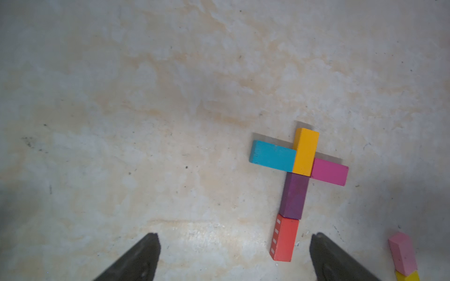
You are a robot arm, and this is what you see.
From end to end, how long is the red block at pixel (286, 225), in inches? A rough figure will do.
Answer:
That's around 2in.
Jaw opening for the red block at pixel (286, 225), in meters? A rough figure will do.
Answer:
It's about 0.03m across.
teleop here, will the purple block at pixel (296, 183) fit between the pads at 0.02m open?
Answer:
No.
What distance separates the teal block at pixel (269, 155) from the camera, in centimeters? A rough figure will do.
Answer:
About 21cm from the camera.
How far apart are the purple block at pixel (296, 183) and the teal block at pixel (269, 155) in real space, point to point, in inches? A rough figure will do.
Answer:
Estimated: 2in.
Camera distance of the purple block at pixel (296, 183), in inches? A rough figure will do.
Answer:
Looks like 9in.
